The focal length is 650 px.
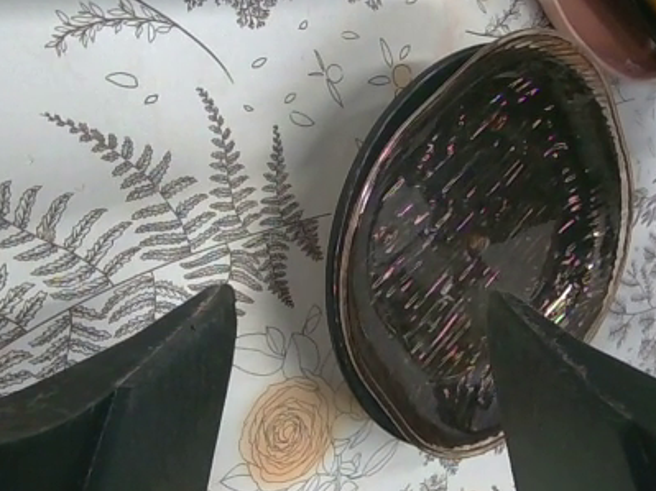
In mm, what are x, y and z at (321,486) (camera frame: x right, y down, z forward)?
(-2, 89, 241)

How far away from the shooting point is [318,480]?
0.785ft

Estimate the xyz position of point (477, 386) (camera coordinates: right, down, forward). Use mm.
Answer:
(57, 53, 242)

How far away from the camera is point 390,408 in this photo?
205mm

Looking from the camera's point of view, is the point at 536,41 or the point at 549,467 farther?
the point at 536,41

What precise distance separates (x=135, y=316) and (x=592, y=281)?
7.35 inches

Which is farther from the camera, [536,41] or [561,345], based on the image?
[536,41]

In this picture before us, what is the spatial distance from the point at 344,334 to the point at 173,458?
9.0cm

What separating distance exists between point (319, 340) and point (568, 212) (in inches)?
4.52

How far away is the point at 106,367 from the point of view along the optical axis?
9.8cm

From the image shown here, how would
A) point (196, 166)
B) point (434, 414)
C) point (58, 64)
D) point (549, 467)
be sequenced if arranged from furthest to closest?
point (434, 414) > point (196, 166) > point (58, 64) > point (549, 467)

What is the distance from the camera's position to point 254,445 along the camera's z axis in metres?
0.220

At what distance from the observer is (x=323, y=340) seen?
23.2cm

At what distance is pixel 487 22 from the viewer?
26.1cm

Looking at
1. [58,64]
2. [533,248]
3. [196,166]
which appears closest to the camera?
[58,64]

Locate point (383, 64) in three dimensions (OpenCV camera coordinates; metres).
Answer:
(0.020, -0.066, 0.231)

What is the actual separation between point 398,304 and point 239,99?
3.31 inches

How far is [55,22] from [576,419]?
153 millimetres

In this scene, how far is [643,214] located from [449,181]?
19.7cm

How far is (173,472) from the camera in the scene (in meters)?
0.105

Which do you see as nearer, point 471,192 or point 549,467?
point 549,467

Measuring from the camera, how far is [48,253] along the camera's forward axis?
173 millimetres

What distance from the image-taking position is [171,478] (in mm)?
104
